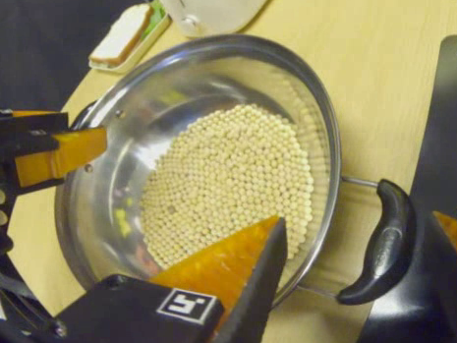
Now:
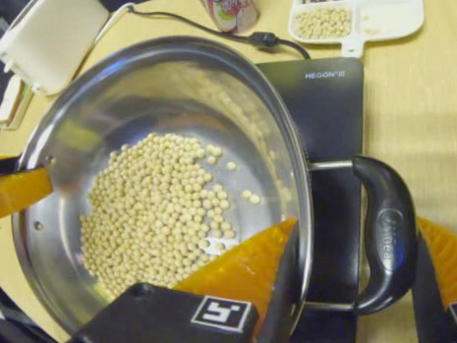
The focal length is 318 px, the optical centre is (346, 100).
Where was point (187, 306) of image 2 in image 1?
on the gripper
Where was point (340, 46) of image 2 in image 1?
out of view
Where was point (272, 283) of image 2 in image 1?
on the gripper
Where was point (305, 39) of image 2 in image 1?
out of view
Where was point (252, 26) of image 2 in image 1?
out of view
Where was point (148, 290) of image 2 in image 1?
on the gripper
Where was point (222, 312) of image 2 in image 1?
on the gripper
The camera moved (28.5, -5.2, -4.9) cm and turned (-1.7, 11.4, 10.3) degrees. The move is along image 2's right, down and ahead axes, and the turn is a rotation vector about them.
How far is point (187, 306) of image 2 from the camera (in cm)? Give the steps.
In image 1: it moves with the camera, so can't triangulate
Depth by eye ≈ 5.9 cm
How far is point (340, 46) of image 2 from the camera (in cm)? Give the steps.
In image 1: out of view, so can't triangulate
Depth by eye ≈ 34.2 cm
